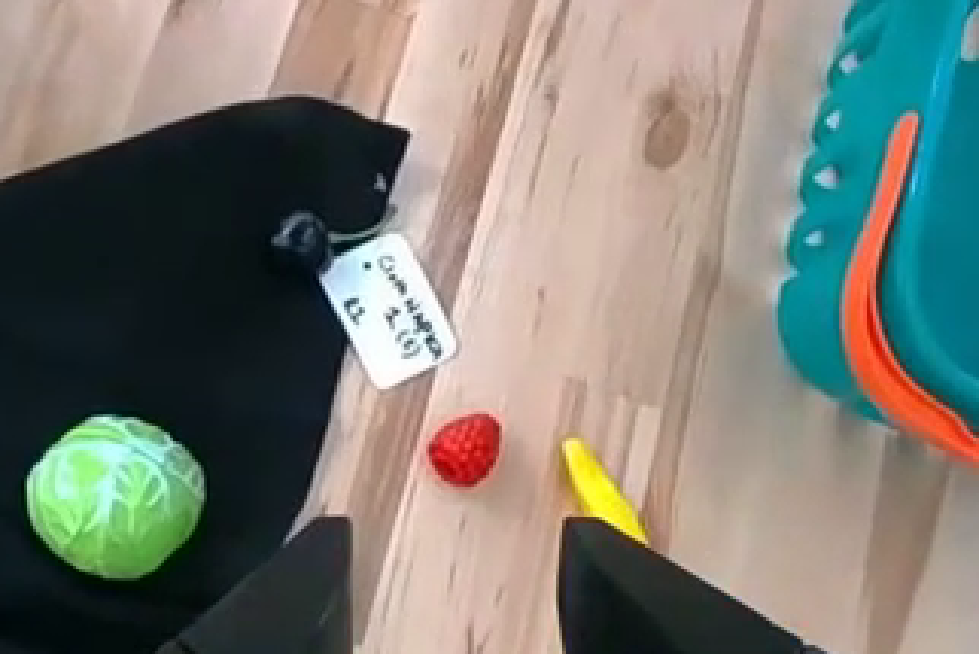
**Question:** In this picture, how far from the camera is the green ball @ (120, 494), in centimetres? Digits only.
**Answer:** 28.6

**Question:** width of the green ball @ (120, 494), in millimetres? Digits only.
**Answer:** 49

